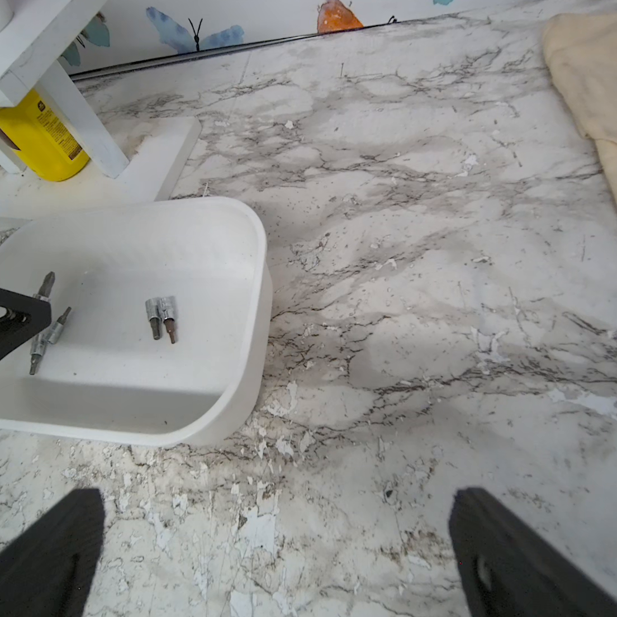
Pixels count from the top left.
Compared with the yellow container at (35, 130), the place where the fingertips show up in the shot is lower.
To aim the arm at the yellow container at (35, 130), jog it 9 inches left and 2 inches up.
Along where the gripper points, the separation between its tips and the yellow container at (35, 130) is 13 inches.
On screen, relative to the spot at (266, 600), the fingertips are higher.
